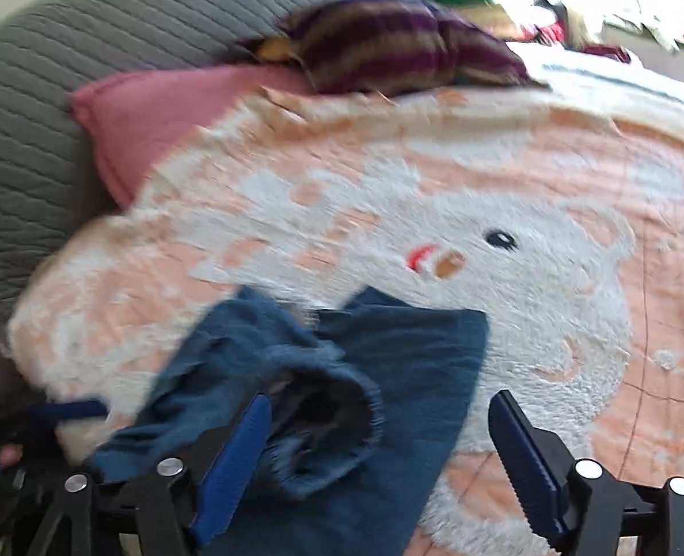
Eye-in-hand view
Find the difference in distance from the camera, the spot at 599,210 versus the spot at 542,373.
4.4 inches
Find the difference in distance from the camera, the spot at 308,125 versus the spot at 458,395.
16.1 inches
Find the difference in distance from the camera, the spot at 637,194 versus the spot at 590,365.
5.0 inches
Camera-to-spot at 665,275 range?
8.7 inches
